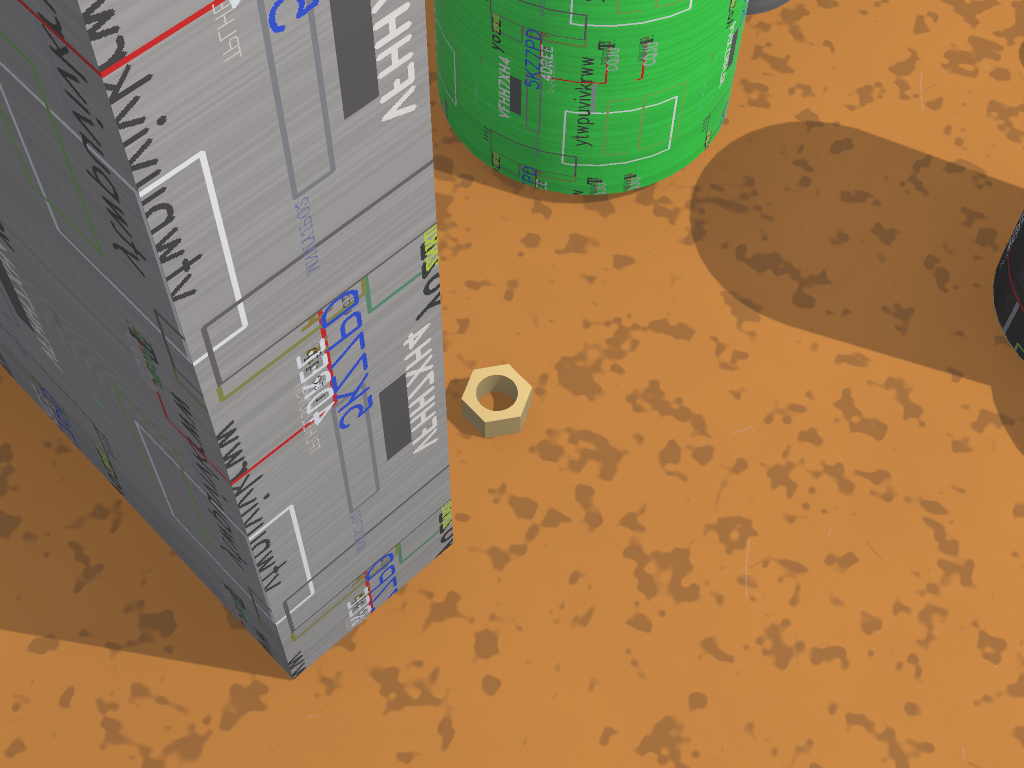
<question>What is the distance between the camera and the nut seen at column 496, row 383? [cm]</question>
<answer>Around 40.1 centimeters.</answer>
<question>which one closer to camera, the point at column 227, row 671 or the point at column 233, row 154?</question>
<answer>The point at column 233, row 154.</answer>
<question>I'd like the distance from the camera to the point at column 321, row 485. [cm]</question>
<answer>Around 30.4 centimeters.</answer>
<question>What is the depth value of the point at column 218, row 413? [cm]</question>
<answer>Around 25.7 centimeters.</answer>
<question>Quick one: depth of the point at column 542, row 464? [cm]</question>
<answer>Around 39.3 centimeters.</answer>
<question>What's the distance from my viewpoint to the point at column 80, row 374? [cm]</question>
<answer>Around 32.4 centimeters.</answer>
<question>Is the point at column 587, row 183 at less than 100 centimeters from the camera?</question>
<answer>Yes.</answer>
